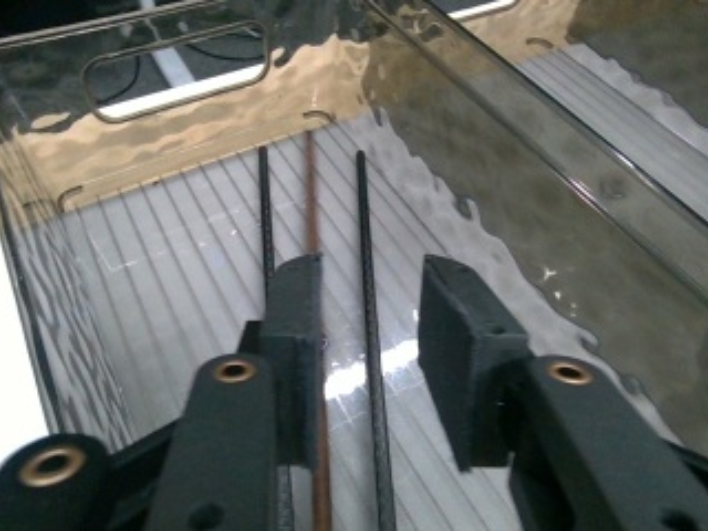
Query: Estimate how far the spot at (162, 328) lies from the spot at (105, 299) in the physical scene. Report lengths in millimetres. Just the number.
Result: 30
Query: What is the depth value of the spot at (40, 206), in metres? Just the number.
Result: 0.184
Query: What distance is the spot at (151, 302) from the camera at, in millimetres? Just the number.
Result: 197
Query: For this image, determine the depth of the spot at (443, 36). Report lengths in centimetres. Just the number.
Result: 20.0
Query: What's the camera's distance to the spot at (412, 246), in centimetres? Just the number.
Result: 22.3
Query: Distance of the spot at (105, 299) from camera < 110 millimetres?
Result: No.
